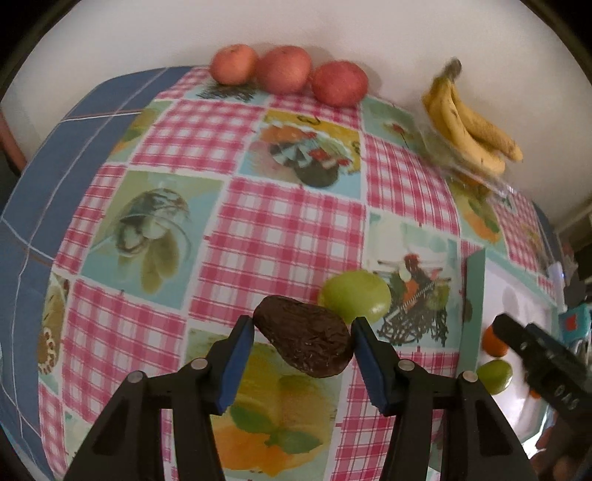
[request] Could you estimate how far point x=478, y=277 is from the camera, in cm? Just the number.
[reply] 17.4
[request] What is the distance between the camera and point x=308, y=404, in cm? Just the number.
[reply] 13.8
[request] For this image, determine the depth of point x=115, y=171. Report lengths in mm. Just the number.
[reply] 169
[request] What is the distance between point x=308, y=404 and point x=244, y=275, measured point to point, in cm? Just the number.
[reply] 10.5
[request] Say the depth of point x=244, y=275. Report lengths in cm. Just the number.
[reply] 16.2
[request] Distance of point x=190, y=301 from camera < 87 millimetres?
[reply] No
